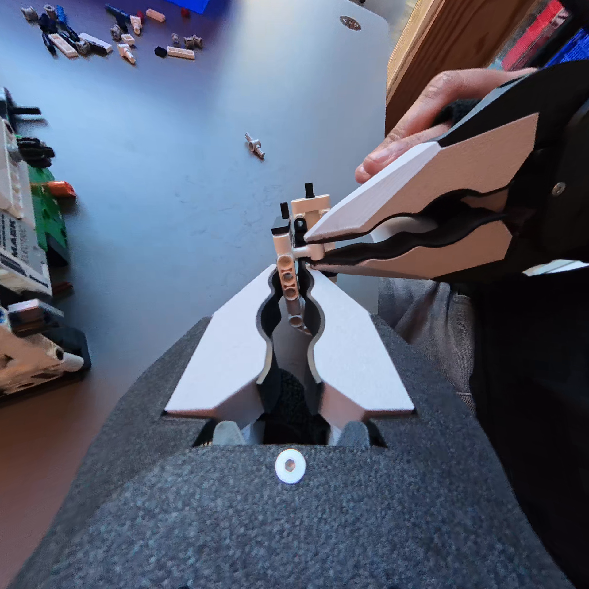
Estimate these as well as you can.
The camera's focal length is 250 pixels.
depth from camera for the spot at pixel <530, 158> About 11.0cm
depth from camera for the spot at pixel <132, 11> About 24.7cm
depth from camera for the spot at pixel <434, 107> About 12.4cm
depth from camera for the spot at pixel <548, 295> About 25.4cm
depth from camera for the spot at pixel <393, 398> About 6.7cm
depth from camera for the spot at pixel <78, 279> About 14.3cm
